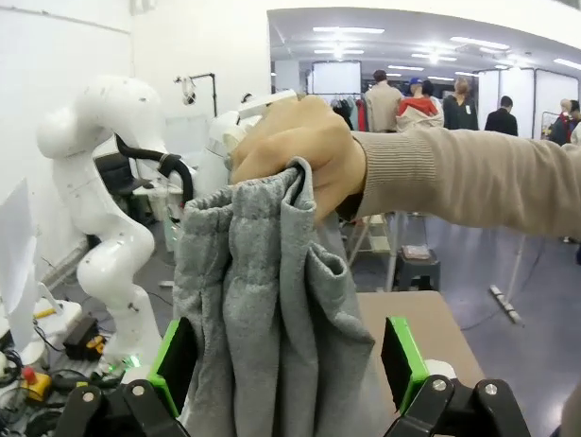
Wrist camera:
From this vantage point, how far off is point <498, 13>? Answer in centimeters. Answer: 316.1 centimeters
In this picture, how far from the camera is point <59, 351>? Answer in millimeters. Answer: 840 millimeters
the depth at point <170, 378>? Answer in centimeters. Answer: 10.4 centimeters
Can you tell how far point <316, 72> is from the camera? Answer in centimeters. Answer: 584.8 centimeters
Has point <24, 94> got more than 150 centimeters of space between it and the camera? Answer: Yes
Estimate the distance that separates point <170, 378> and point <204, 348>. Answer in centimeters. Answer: 3.5 centimeters
